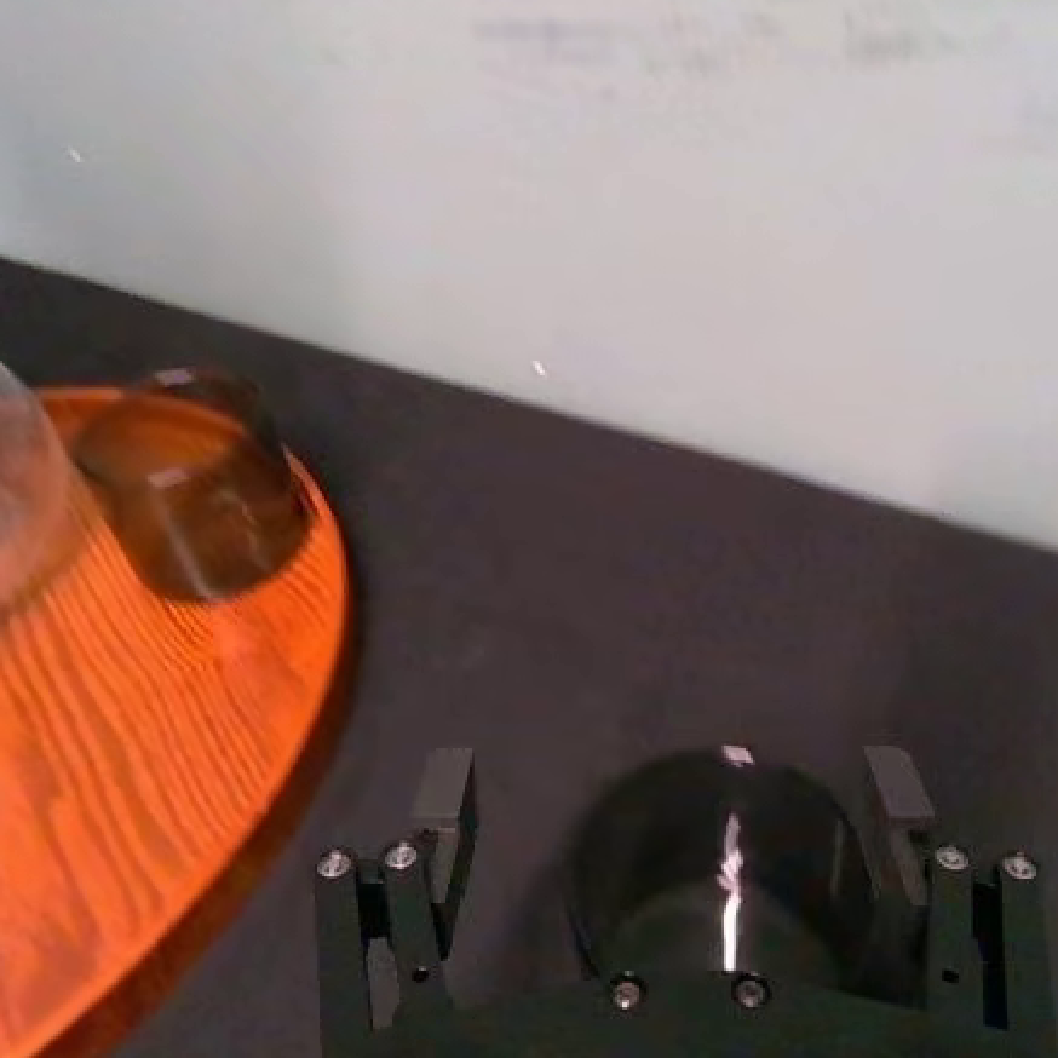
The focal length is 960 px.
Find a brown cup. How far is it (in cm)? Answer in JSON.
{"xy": [245, 507], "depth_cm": 33.3}
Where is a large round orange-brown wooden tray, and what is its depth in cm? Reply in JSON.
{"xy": [66, 773], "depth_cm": 29.2}
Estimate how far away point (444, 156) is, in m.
0.397
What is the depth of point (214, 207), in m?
0.486
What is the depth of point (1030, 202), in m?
0.300
